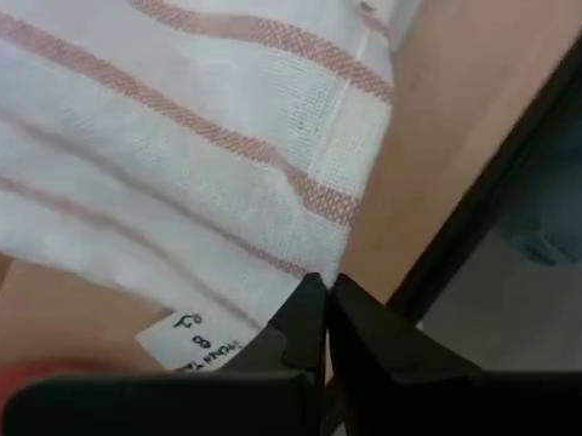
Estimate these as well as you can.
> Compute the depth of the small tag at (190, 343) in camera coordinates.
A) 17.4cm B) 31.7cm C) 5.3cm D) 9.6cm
A)
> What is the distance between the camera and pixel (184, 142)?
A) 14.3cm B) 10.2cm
A)
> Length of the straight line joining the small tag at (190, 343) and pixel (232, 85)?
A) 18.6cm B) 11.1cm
B)
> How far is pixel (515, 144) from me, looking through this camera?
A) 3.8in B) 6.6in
B)
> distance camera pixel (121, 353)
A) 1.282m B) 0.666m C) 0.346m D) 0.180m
D)
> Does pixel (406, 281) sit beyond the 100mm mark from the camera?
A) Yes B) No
A)
